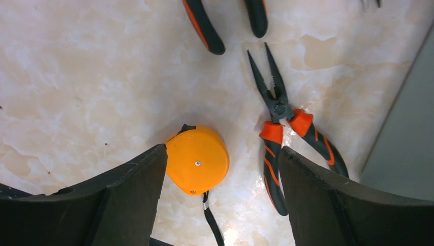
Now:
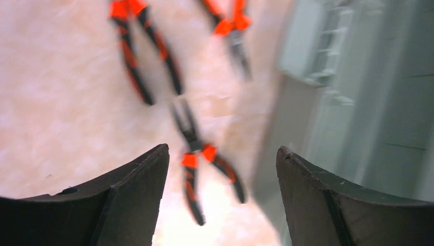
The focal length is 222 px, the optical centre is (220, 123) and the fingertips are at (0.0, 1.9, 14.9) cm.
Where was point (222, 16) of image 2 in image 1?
out of view
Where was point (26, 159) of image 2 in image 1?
[81, 124]
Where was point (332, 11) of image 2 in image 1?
out of view
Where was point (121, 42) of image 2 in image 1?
out of view
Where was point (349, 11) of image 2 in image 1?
out of view
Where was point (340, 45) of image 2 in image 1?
out of view
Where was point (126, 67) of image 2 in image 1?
[181, 0]
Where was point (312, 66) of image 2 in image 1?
out of view
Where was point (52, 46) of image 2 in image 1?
out of view
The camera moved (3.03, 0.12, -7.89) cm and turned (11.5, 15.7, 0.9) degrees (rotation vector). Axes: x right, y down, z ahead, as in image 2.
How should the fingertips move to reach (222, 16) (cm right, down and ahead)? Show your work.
Match in image 1: out of view, so can't triangulate
Depth ≈ 27.3 cm
Right of the camera = (x - centre x) · depth / focal length = (222 - 220) · 27.3 / 222 = 0.2 cm
Down from the camera = (y - centre y) · depth / focal length = (16 - 123) · 27.3 / 222 = -13.2 cm
From the fingertips = (right, down, depth) - fingertips = (0.2, -13.2, 27.3) - (0.0, 1.9, 14.9) = (0.2, -15.1, 12.4) cm
Is that point where the fingertips would close? no
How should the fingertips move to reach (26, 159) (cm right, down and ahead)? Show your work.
Match in image 1: (81, 124)
Lens distortion: small
With the camera's turn undone = (81, 124) rotated by (-11.5, -15.7, -0.9) degrees = (-30, 179)
Shift in x = -30 - 26 = -56 px
Pixels from centre = -30 - 220 = -250 px
Depth = (focal length · move right - pixels from centre · move ahead) / shift = (222 · 3.03 - (-250) · (-7.89)) / (-56) = (672.66 - 1972.5) / (-56) = -1299.84 / (-56) = 23.2 cm
Right of the camera ≈ -20.6 cm
Down from the camera ≈ 3.8 cm
From the fingertips = (right, down, depth) - fingertips = (-20.6, 3.8, 23.2) - (0.0, 1.9, 14.9) = (-20.6, 1.9, 8.3) cm
Is that point where the fingertips would close? no
